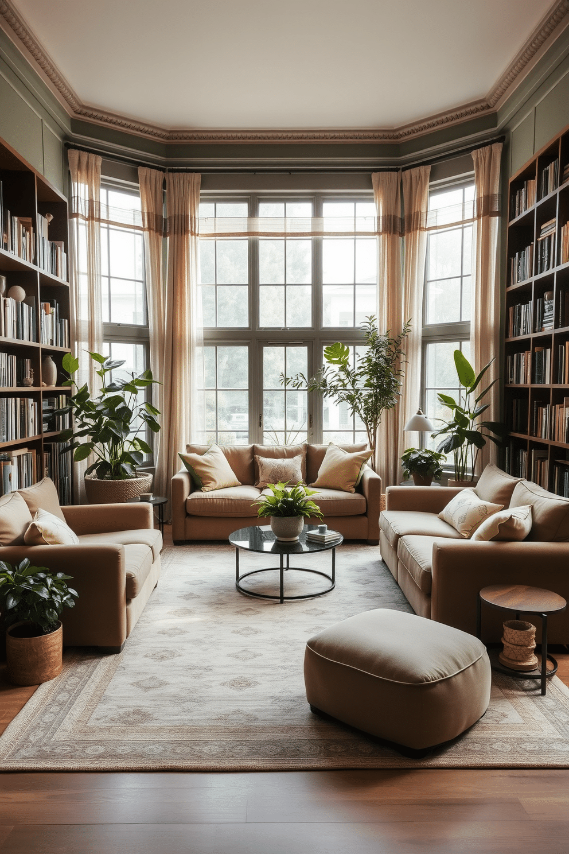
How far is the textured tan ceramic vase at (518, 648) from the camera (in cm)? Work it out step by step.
Opposite edges: (518, 619), (519, 670)
True size ≈ 25.6 cm
Size in the image = √((519 − 518)² + (670 − 619)²) = 51 px
Focal length ≈ 610 px
Depth = focal length × true size ÷ size in the image = 610 × 25.6 ÷ 51 = 306.2 cm
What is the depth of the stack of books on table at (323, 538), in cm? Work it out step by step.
Opposite edges: (306, 536), (340, 538)
True size ≈ 23.7 cm
Size in the image = √((340 − 306)² + (538 − 536)²) = 34 px
Depth = focal length × true size ÷ size in the image = 610 × 23.7 ÷ 34 = 425.2 cm
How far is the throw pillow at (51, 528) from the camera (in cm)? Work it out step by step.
Opposite edges: (23, 539), (78, 538)
True size ≈ 30.4 cm
Size in the image = √((78 − 23)² + (539 − 538)²) = 55 px
Depth = focal length × true size ÷ size in the image = 610 × 30.4 ÷ 55 = 337.2 cm
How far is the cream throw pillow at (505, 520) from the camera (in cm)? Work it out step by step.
Opposite edges: (475, 530), (530, 530)
True size ≈ 30.4 cm
Size in the image = 530 − 475 = 55 px
Depth = focal length × true size ÷ size in the image = 610 × 30.4 ÷ 55 = 337.2 cm
